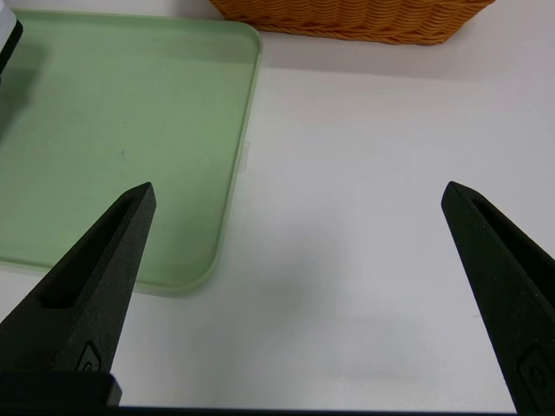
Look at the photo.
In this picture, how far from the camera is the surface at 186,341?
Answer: 27.0cm
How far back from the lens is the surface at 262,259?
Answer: 29.2cm
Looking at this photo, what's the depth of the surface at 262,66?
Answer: 36.6cm
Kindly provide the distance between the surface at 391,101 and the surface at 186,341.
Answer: 26.9cm
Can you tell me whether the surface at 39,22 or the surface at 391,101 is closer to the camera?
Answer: The surface at 391,101
